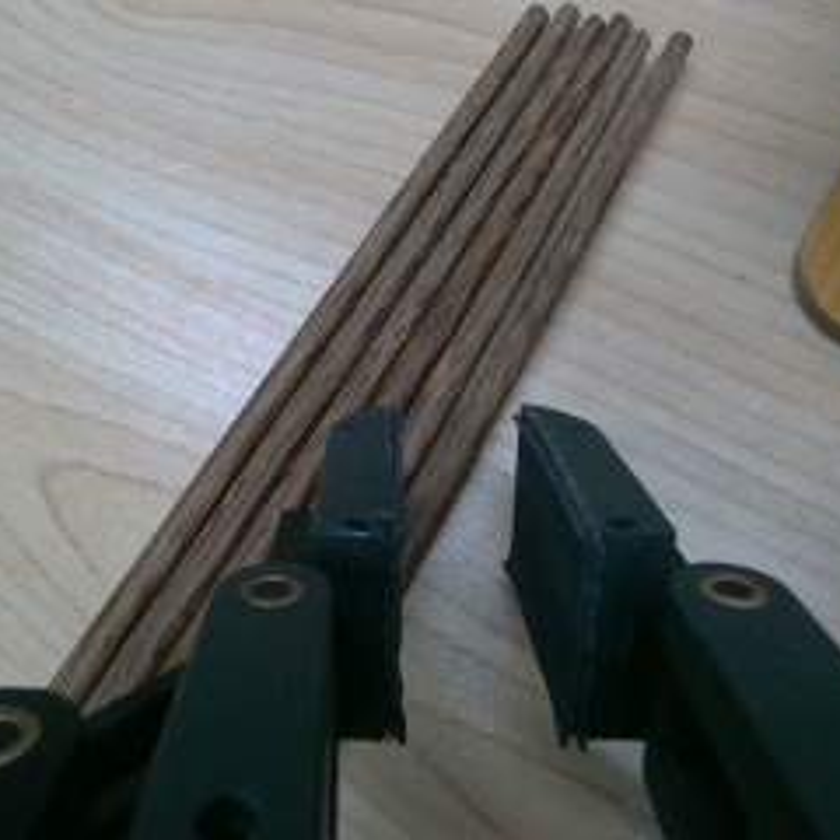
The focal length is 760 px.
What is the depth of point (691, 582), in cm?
6.9
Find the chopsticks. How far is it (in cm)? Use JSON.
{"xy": [407, 334], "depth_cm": 12.6}
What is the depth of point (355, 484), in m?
0.080
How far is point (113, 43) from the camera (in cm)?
16.3
